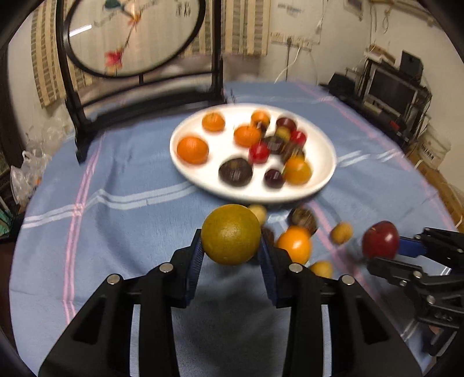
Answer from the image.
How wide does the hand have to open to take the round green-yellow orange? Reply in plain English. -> 0.04 meters, roughly.
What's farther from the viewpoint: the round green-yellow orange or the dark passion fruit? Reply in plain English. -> The dark passion fruit, I'd say.
